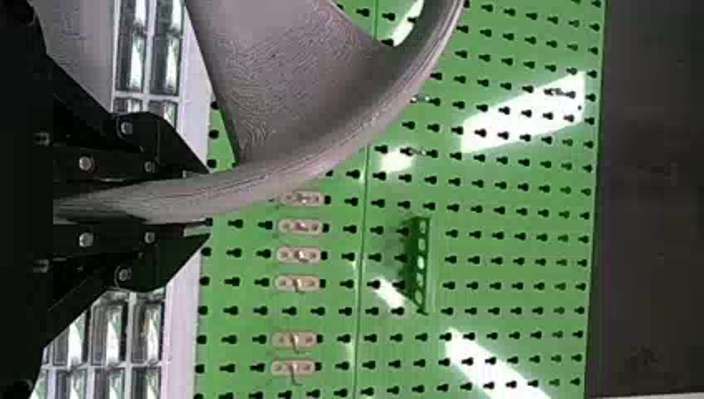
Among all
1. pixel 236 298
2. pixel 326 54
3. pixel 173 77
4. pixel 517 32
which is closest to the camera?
pixel 326 54

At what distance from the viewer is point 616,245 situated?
83.5 centimetres

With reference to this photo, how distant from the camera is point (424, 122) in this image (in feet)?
2.21

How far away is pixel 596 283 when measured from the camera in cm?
82.3

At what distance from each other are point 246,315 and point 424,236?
33.4cm

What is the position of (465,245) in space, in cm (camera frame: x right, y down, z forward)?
(21.6, 8.1, 69.1)

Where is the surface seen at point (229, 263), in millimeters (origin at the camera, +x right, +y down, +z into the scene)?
(-210, 103, 610)

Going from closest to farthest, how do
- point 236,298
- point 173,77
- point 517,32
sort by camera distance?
point 173,77 → point 236,298 → point 517,32

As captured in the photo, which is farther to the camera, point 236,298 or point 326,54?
point 236,298

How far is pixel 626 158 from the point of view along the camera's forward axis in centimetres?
83.9

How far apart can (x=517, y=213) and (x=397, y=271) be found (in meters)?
0.27

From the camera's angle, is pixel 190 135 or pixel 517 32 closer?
pixel 190 135

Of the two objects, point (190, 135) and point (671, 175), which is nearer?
point (190, 135)

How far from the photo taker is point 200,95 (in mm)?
538

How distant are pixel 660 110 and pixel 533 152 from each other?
416 mm

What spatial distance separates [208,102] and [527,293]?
692 millimetres

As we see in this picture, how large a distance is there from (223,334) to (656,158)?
1.04 metres

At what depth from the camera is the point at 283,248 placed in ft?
2.05

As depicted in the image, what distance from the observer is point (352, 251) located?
0.65m

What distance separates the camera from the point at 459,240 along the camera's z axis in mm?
688

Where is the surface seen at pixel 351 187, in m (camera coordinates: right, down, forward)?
(-0.004, -0.029, 0.649)

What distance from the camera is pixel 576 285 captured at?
0.74 m

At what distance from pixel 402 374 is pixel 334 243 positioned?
0.28 m
